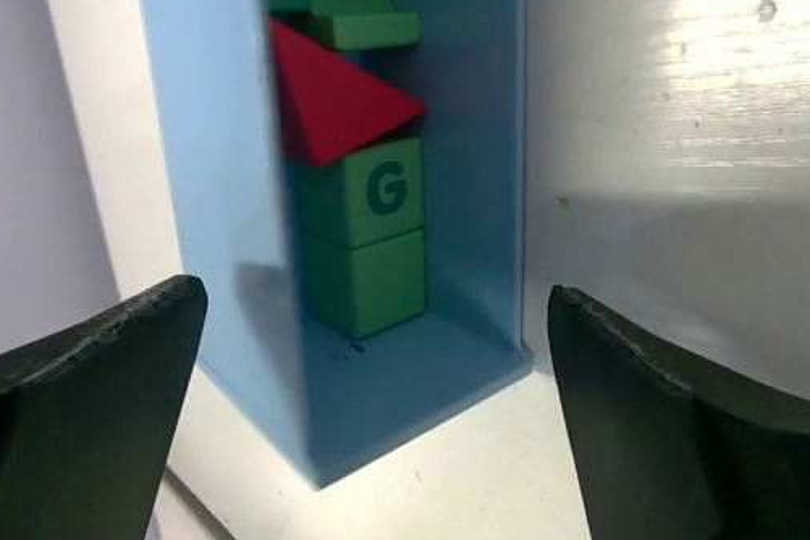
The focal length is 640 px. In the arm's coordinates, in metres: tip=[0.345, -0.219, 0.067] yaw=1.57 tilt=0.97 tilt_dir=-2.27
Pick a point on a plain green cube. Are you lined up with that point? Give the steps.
Plain green cube: at (367, 290)
Where the gripper would land if lowered straight down: (371, 295)
Error right in the picture ~ -0.033 m
Error up in the picture ~ -0.017 m
Picture right, in the arm's axes = (cos(yaw), sin(yaw)) = (cos(1.57), sin(1.57)) = (0.001, 1.000)
Picture up, in the arm's axes = (-sin(yaw), cos(yaw)) = (-1.000, 0.001)
Move = error right * picture right + error up * picture up = -0.033 * (0.001, 1.000) + (-0.017) * (-1.000, 0.001) = (0.017, -0.033) m
Goal = tip + move = (0.345, -0.219) + (0.017, -0.033) = (0.362, -0.252) m
Length of the move = sqrt(0.017**2 + (-0.033)**2) = 0.037 m
Lined up (within 0.02 m)? 0.037 >= 0.02, so no
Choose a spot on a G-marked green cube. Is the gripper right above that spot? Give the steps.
G-marked green cube: at (359, 201)
Where the gripper would land if lowered straight down: (371, 295)
Error right in the picture ~ -0.034 m
Error up in the picture ~ 0.011 m
Picture right, in the arm's axes = (cos(yaw), sin(yaw)) = (cos(1.57), sin(1.57)) = (0.001, 1.000)
Picture up, in the arm's axes = (-sin(yaw), cos(yaw)) = (-1.000, 0.001)
Move = error right * picture right + error up * picture up = -0.034 * (0.001, 1.000) + 0.011 * (-1.000, 0.001) = (-0.011, -0.034) m
Goal = tip + move = (0.345, -0.219) + (-0.011, -0.034) = (0.334, -0.253) m
Length of the move = sqrt((-0.011)**2 + (-0.034)**2) = 0.036 m
Lined up (within 0.02 m)? 0.036 >= 0.02, so no
